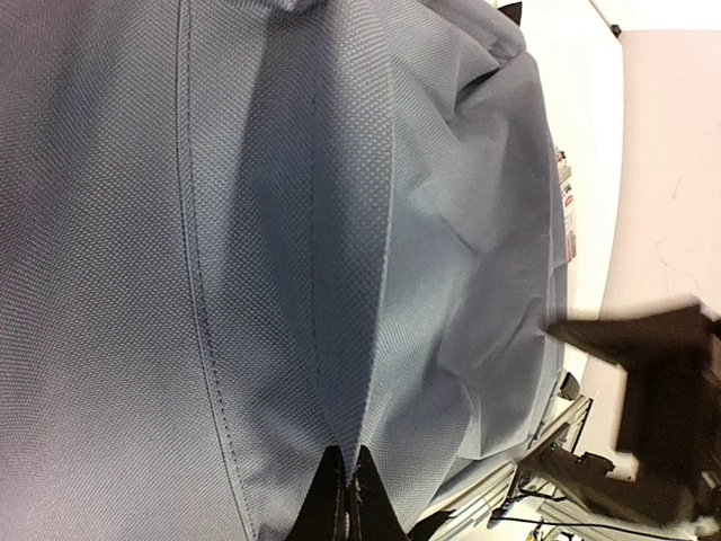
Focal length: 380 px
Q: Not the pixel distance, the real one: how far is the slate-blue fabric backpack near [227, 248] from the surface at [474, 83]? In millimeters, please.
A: I get 136 millimeters.
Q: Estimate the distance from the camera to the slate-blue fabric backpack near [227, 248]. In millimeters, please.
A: Maybe 111 millimeters.
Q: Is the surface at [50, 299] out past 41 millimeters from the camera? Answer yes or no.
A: Yes
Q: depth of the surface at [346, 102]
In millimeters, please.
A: 93 millimeters from the camera.
